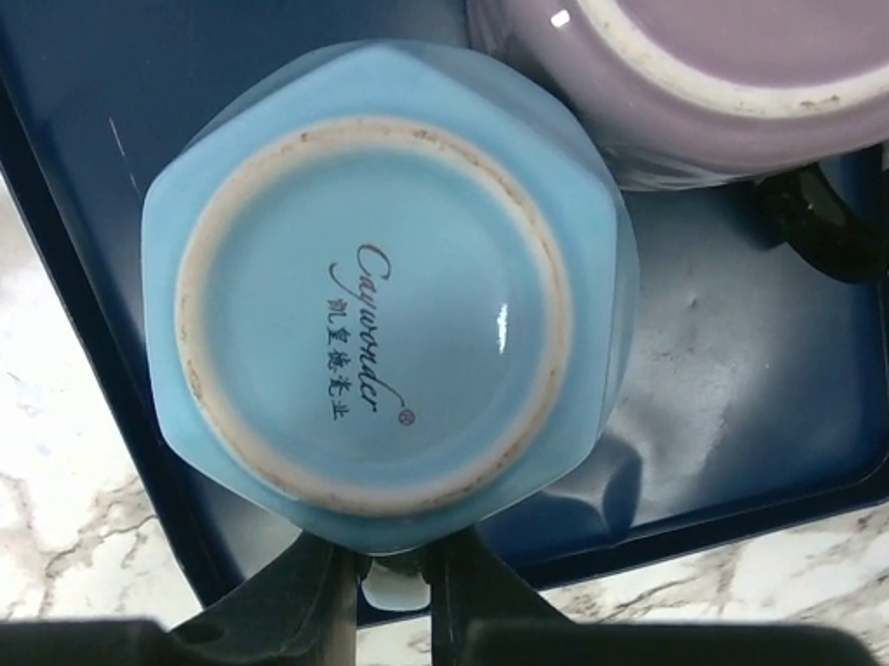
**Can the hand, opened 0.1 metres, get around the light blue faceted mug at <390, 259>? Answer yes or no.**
yes

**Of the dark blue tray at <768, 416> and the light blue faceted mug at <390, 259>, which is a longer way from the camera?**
the dark blue tray

